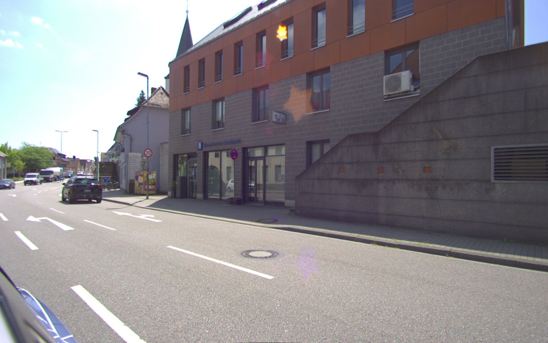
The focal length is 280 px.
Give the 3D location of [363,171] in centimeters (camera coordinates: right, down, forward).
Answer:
(287, 2, 873)

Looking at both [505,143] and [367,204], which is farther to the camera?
[367,204]

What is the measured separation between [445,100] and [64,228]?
1079 centimetres

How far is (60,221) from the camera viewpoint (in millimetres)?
9346

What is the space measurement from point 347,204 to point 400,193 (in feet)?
5.47

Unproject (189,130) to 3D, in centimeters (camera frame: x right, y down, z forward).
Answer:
(-542, -261, 1936)

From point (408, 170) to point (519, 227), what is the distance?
2.62 metres

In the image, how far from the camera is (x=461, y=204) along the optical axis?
7061 mm

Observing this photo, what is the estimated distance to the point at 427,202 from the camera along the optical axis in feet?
24.8

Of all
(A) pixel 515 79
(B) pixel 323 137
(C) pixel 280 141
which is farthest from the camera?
(C) pixel 280 141

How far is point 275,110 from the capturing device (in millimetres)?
12965

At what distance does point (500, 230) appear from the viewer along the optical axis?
6542mm

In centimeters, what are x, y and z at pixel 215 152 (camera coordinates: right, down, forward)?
(-347, -109, 1810)

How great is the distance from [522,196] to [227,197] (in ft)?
43.4

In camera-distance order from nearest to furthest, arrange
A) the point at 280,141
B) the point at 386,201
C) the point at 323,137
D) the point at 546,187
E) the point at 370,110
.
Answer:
the point at 546,187 < the point at 386,201 < the point at 370,110 < the point at 323,137 < the point at 280,141

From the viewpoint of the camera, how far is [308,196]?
10.1 metres

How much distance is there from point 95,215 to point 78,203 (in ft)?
23.2

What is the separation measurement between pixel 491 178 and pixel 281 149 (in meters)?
8.84

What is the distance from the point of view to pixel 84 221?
30.2ft

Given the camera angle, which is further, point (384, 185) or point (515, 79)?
point (384, 185)

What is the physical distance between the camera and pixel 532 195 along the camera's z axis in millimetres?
6191

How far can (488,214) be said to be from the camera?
6707 millimetres

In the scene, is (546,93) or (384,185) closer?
(546,93)
